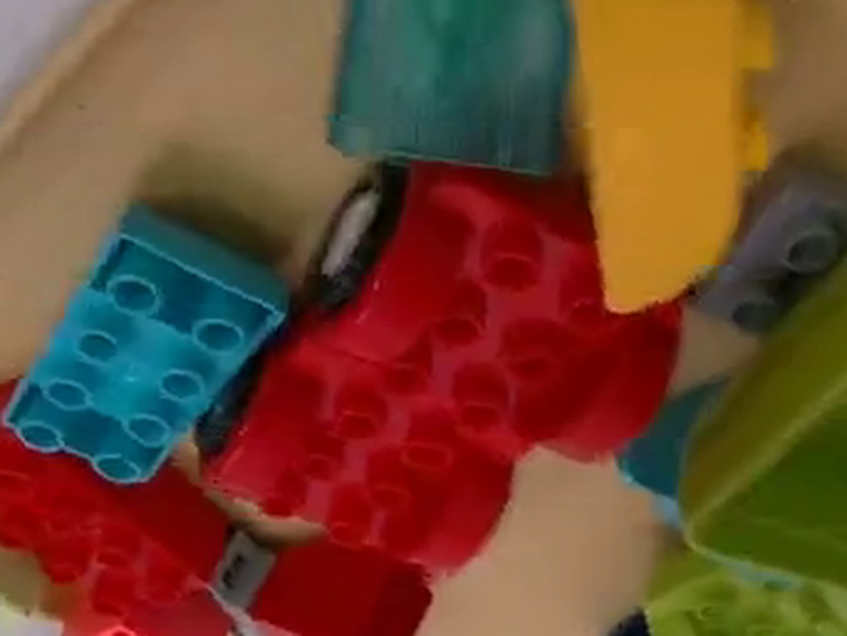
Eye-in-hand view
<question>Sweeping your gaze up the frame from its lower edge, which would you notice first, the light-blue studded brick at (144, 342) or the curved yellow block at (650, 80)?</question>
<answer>the light-blue studded brick</answer>
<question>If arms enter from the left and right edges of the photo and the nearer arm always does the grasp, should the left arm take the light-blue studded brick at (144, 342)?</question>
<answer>yes</answer>
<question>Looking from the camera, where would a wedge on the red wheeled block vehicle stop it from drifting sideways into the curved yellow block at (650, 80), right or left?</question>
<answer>right</answer>
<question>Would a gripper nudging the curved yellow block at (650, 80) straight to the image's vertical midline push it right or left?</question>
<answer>left</answer>
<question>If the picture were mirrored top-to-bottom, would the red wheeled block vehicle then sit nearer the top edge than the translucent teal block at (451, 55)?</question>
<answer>yes</answer>
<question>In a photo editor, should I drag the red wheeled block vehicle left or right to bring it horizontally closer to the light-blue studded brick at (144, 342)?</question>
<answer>left</answer>
